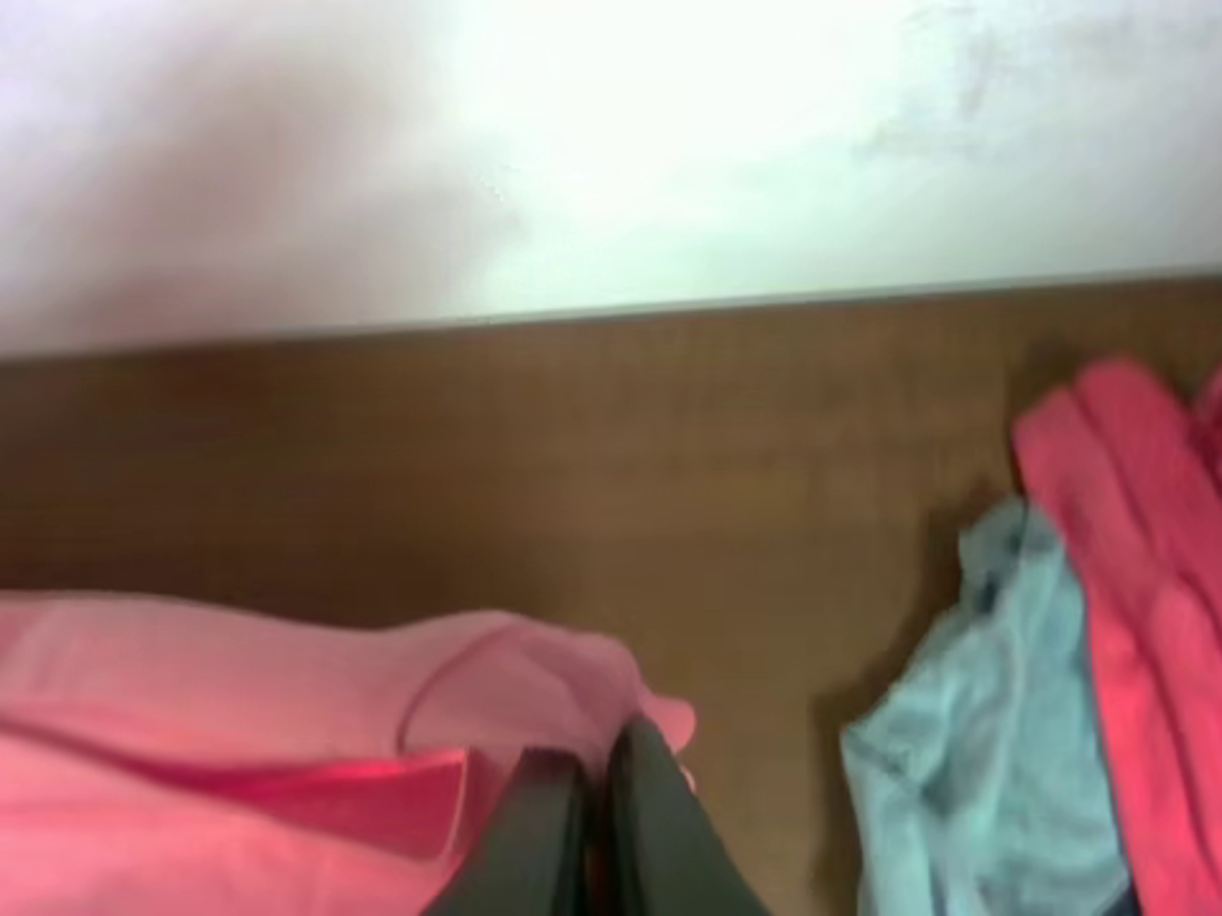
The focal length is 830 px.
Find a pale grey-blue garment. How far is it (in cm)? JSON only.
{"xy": [973, 751], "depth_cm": 39.5}
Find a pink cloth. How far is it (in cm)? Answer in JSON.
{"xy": [72, 753], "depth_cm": 23.9}
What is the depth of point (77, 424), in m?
0.574
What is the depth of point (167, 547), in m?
0.529
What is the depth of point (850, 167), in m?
0.422
